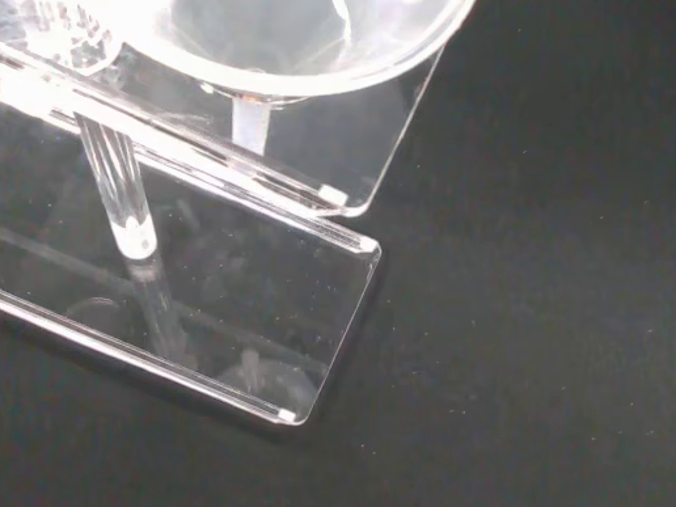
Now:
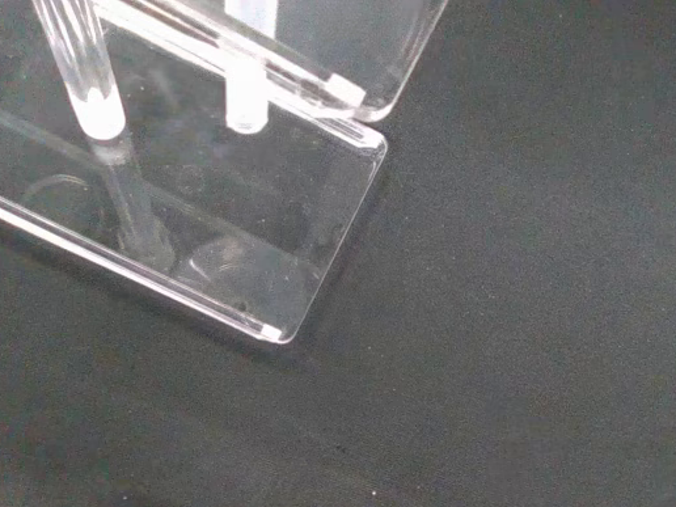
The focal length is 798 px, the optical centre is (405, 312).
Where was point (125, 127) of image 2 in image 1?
[156, 248]
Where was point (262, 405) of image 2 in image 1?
[272, 497]
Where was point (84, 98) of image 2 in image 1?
[123, 225]
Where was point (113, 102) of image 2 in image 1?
[147, 227]
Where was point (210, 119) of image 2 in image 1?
[228, 238]
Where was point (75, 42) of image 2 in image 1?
[116, 179]
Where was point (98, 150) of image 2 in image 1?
[133, 268]
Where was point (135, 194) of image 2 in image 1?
[163, 306]
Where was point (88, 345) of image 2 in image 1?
[115, 442]
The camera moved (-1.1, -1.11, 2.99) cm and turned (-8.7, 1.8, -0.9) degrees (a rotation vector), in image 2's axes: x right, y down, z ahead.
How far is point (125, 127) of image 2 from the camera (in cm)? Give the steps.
Same point in image 1: (156, 248)
Lens distortion: small
With the camera's turn undone = (156, 248) rotated by (8.7, -1.8, 0.9) degrees = (124, 118)
Disparity in y = 118 - 127 = -9 px, too small to triangulate
Depth by eye ≈ 31.5 cm
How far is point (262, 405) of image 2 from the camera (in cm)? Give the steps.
Same point in image 1: (272, 497)
Lens distortion: small
With the camera's turn undone = (272, 497) rotated by (8.7, -1.8, 0.9) degrees = (247, 371)
Disparity in y = 371 - 405 = -34 px
Pixels from centre = 371 - 312 = 59 px
Depth = (focal length · move down - pixels from centre · move ahead) / disparity = (798 · (-1.11) - 59 · 2.99) / (-34) = (-885.78 - 176.41) / (-34) = -1062.19 / (-34) = 31.2 cm
